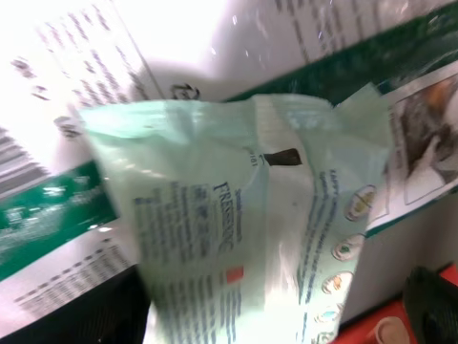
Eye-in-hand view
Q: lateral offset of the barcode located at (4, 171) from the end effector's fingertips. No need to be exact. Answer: It's 3 in left.
